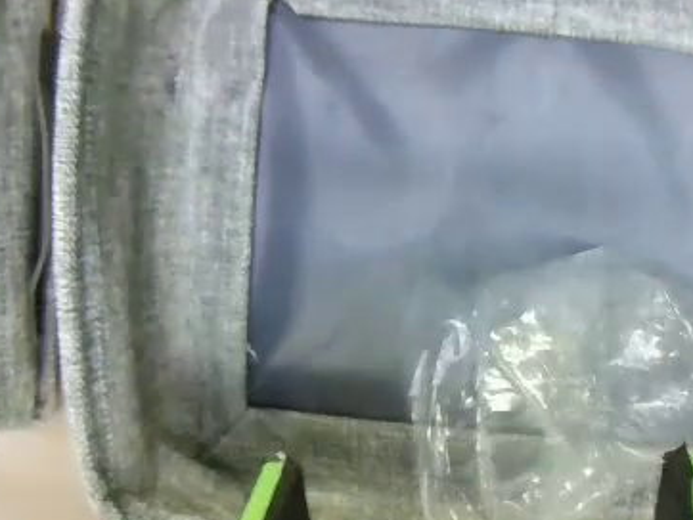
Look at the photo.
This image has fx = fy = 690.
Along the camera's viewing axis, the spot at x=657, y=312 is 0.246 m out.
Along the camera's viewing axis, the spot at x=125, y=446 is 0.238 m out.
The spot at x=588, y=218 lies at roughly 0.246 m from the camera.
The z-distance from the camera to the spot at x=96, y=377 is 0.222 m.
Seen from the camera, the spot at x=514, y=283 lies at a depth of 0.255 m.
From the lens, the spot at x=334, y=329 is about 0.270 m away.
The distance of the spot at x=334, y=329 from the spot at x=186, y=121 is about 0.099 m.
